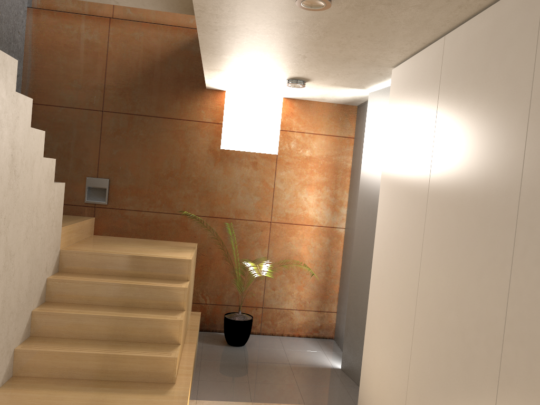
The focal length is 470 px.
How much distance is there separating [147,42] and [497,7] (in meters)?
3.55

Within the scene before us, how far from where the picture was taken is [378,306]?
322cm

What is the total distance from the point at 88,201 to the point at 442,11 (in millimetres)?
3729

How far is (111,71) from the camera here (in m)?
4.70

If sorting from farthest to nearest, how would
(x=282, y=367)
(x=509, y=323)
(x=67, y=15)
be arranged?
(x=67, y=15) → (x=282, y=367) → (x=509, y=323)

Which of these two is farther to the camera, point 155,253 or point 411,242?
point 155,253

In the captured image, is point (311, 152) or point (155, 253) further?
point (311, 152)

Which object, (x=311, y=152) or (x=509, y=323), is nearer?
(x=509, y=323)

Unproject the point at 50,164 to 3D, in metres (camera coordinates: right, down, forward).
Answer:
(-1.59, -0.27, 3.38)

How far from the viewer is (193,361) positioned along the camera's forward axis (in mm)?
3591

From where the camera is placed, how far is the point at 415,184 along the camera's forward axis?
279cm

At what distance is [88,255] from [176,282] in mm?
754

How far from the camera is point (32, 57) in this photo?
4.61 meters

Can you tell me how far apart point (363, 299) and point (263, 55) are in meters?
2.14

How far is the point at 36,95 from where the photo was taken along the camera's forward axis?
4636 millimetres

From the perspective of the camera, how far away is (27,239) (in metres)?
3.10

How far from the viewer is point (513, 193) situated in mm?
1846

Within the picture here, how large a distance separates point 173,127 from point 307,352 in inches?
103

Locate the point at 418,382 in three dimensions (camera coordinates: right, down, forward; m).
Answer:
(0.80, 0.97, 2.51)

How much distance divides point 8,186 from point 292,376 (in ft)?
8.67

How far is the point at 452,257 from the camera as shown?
89.8 inches

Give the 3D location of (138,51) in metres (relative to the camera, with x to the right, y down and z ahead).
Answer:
(-1.33, -1.52, 4.72)

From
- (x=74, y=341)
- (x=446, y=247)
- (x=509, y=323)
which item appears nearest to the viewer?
(x=509, y=323)
